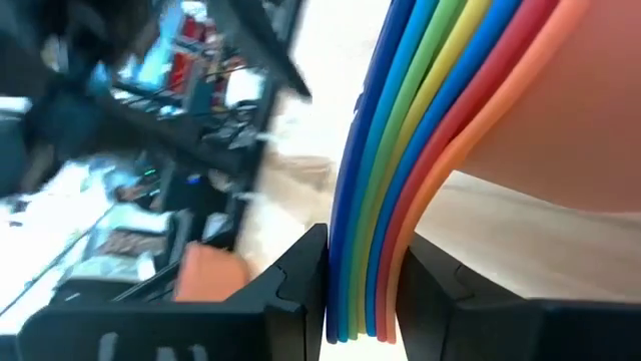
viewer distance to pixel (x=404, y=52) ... 6.4 centimetres
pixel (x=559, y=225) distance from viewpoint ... 12.7 centimetres
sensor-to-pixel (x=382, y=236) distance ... 8.0 centimetres
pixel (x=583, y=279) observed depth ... 11.6 centimetres
